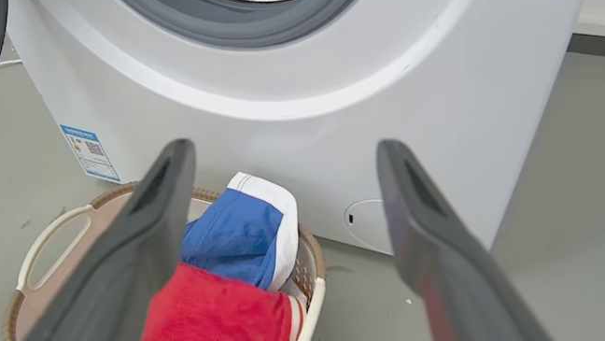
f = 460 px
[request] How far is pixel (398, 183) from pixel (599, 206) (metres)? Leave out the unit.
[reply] 0.728
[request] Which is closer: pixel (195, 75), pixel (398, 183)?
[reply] pixel (398, 183)
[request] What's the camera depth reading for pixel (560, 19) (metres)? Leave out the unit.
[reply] 0.330
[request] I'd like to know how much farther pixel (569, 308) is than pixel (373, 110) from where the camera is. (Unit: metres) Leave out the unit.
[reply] 0.148
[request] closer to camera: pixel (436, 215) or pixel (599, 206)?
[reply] pixel (436, 215)
